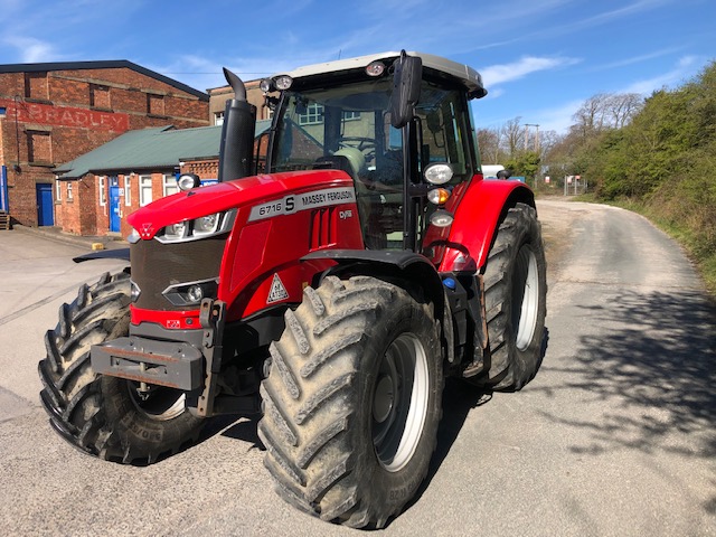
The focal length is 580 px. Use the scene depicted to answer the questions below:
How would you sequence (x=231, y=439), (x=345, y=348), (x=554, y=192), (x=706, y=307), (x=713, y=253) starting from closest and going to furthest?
(x=345, y=348)
(x=231, y=439)
(x=706, y=307)
(x=713, y=253)
(x=554, y=192)

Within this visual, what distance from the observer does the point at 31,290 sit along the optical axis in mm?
10922

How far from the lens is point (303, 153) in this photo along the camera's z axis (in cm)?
401

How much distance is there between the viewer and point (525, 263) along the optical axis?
5207mm

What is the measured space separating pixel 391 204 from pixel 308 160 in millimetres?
678

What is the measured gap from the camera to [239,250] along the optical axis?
9.26 ft

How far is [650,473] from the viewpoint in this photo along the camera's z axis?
3334 millimetres

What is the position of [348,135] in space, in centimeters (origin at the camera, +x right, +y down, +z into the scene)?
(-6, -89, 388)

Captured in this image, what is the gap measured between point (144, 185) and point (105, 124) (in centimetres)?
951

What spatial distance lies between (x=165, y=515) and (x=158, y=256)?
1334 mm

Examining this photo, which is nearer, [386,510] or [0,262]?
[386,510]

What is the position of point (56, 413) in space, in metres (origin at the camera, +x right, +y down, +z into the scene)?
(-1.67, 0.80, 3.19)

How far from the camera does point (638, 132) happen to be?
1377 inches

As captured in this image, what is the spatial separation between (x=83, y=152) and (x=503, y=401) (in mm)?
28804

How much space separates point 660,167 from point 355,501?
114ft

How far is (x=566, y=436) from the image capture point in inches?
151

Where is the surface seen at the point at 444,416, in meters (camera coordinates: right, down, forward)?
(0.63, 1.08, 4.19)

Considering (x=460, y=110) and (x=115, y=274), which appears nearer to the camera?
(x=115, y=274)

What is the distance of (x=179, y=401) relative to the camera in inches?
145

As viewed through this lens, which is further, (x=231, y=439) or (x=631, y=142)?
(x=631, y=142)

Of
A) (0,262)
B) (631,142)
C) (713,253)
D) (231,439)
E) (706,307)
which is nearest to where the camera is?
(231,439)

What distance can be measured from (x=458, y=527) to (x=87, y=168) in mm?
25727

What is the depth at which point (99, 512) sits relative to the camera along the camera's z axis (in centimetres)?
300
